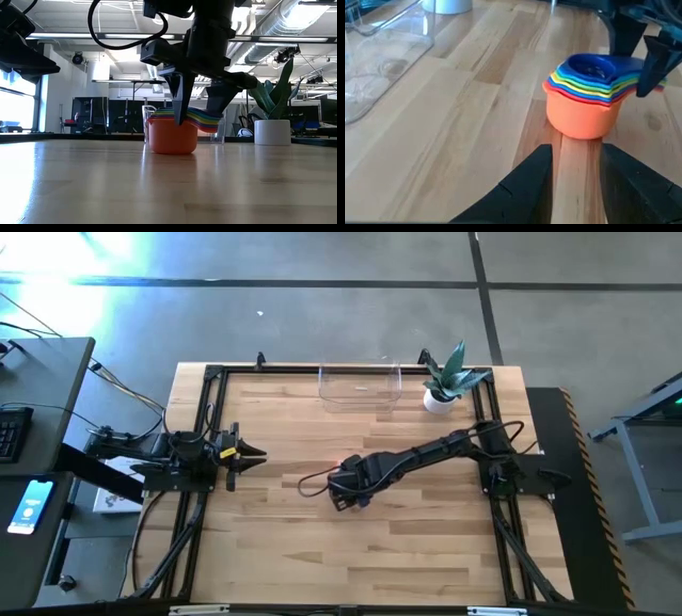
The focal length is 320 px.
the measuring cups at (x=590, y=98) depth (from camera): 305 mm.
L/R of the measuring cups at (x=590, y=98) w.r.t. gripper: Right.
